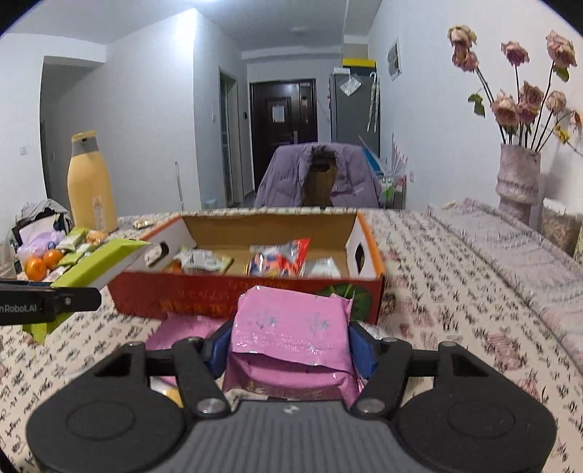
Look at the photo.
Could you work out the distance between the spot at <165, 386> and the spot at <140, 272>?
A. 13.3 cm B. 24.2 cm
A
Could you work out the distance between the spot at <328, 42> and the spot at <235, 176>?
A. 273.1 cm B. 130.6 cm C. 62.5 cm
A
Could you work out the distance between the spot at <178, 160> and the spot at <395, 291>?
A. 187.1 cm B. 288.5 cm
B
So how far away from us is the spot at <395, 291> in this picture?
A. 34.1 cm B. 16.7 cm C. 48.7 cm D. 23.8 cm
A
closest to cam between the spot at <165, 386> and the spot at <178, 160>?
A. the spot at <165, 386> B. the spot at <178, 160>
A
